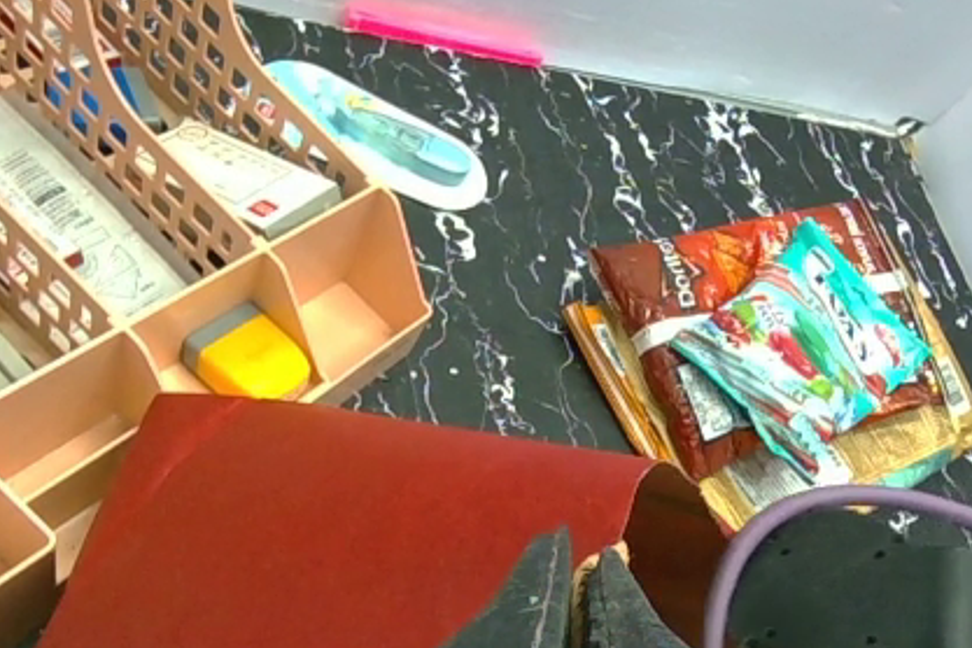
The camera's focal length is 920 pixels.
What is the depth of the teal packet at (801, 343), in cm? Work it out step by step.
Real size ≈ 12.4 cm
Edge pixels: (748, 288), (869, 414)
Size in the image = √((869 - 748)² + (414 - 288)²) = 175 px
Distance = focal length · real size / size in the image = 920 · 12.4 / 175 = 65.2 cm
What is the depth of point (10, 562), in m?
0.39
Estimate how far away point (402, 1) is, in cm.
67.8
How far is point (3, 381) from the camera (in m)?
0.41
